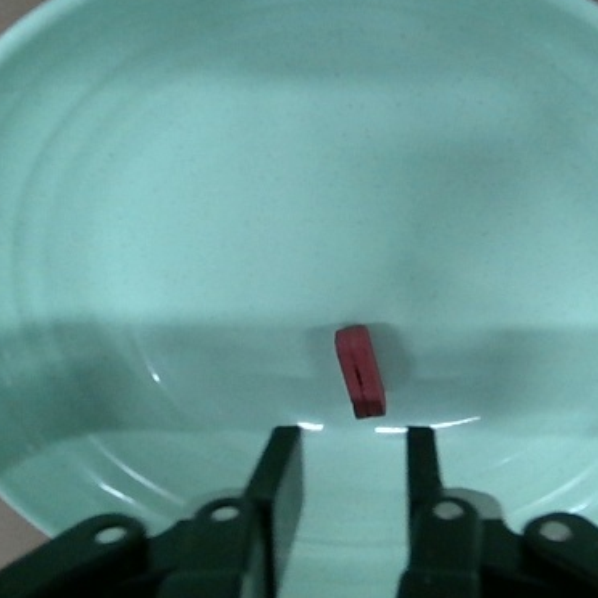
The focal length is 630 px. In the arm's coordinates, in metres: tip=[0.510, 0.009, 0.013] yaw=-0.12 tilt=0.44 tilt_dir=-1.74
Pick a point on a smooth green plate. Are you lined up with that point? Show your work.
Smooth green plate: at (259, 140)
Spot straight below the gripper: (355, 422)
Offset right in the image: about -0.017 m
Offset up in the image: about 0.085 m
Image right, in the arm's axes = (cos(yaw), sin(yaw)) = (cos(-0.12), sin(-0.12)) = (0.993, -0.120)
Image up, in the arm's axes = (-sin(yaw), cos(yaw)) = (0.120, 0.993)
Move = offset right * image right + offset up * image up = -0.017 * (0.993, -0.120) + 0.085 * (0.120, 0.993) = (-0.007, 0.086) m
Goal = tip + move = (0.510, 0.009) + (-0.007, 0.086) = (0.503, 0.095) m
Length of the move = sqrt((-0.007)^2 + 0.086^2) = 0.086 m
Lined up (within 0.02 m)? 0.086 >= 0.02, so no
